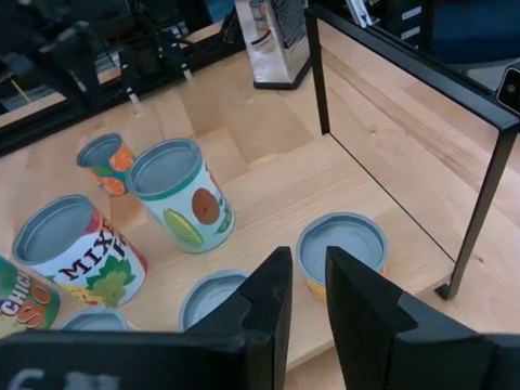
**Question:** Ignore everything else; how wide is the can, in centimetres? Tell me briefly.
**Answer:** I'd put it at 6.0 centimeters.

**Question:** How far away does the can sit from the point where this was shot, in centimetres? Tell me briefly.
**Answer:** It's 25.2 centimeters away.

